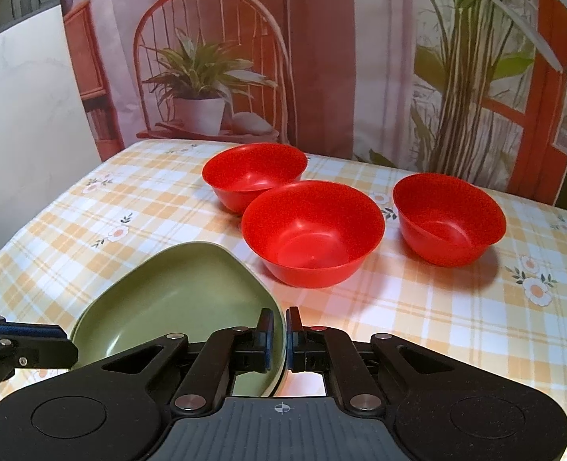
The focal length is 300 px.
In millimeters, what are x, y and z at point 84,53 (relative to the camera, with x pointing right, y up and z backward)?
(-585, 537, -619)

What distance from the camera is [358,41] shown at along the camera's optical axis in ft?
1.299

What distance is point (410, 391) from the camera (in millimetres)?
56

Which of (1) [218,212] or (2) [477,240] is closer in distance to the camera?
(2) [477,240]

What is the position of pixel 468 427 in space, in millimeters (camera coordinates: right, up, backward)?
(37, -38, -40)

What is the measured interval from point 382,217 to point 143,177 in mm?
383

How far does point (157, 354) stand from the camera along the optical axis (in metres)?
0.073

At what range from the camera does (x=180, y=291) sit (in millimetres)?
209

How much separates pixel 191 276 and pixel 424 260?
210 mm

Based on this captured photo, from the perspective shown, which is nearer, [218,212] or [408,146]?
[218,212]

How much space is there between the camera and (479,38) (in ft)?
0.969

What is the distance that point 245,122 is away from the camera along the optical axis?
589mm

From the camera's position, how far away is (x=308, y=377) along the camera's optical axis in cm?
19.2

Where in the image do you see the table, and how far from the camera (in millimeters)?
(180, 205), 374 millimeters

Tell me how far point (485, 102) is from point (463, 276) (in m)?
0.298

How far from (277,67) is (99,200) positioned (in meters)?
0.380

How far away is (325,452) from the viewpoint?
4.1 cm

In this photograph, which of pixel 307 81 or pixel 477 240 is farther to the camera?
pixel 307 81
